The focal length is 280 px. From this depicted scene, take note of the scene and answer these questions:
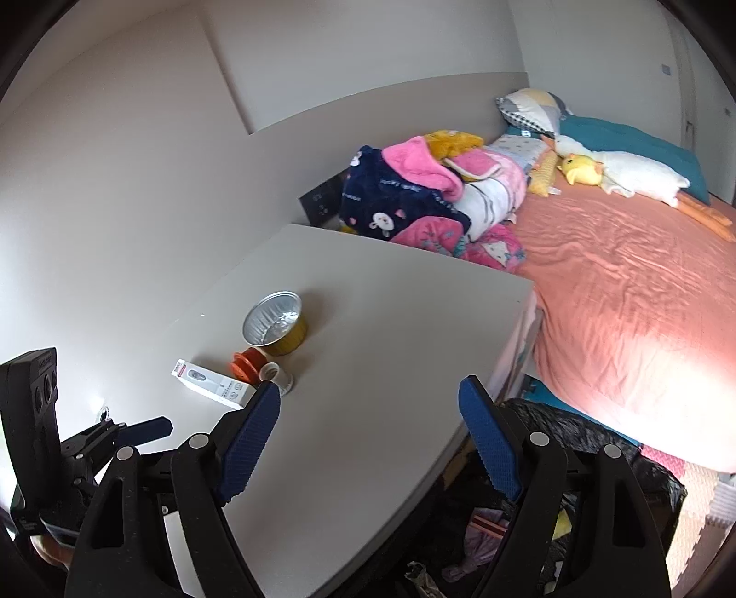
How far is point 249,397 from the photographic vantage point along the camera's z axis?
26.3 cm

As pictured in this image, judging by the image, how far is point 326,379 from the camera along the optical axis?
280 millimetres

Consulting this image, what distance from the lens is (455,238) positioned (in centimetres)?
47.9

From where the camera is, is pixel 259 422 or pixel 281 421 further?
pixel 281 421

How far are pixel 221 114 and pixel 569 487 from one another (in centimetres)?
61.6

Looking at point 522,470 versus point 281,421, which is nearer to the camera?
point 522,470

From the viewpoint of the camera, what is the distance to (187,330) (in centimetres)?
41.7

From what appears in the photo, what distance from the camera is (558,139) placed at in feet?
3.28

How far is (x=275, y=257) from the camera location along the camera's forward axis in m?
0.49

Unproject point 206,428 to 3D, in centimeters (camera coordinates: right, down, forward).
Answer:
(-19.1, 14.0, 27.0)

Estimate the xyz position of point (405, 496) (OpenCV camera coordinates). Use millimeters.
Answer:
(28, 143, 182)

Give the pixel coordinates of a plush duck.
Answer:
(612,177)

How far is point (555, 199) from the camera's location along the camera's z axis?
2.801 ft

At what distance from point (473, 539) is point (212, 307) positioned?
23.05 inches

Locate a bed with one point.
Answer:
(635, 295)

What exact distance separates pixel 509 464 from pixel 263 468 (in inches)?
9.36

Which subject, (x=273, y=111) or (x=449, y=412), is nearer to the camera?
(x=449, y=412)

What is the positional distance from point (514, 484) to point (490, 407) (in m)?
0.03

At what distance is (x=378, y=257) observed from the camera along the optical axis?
39.6cm
